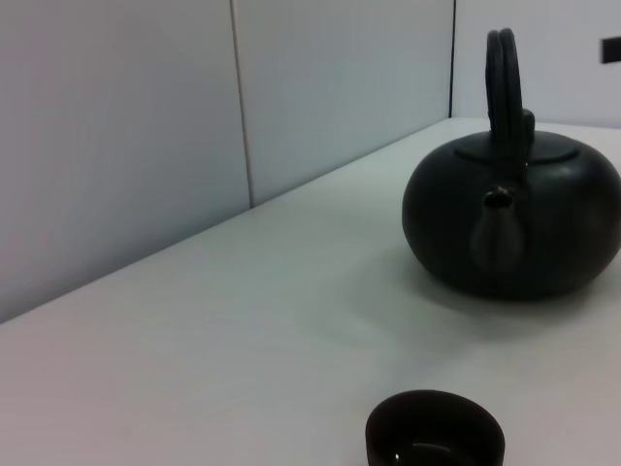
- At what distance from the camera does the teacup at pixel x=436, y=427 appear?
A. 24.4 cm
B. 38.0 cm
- A. 24.4 cm
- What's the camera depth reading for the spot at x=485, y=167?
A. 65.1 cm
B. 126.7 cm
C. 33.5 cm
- C. 33.5 cm
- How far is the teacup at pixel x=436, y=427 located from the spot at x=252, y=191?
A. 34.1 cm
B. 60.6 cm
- A. 34.1 cm
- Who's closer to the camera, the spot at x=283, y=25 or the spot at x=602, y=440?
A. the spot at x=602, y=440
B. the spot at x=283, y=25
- A. the spot at x=602, y=440
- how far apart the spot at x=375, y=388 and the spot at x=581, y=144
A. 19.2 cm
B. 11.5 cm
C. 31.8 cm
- A. 19.2 cm
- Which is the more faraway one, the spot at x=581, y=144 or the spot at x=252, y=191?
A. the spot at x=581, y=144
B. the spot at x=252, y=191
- B. the spot at x=252, y=191
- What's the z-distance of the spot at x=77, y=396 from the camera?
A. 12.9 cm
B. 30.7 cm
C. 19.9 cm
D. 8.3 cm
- B. 30.7 cm
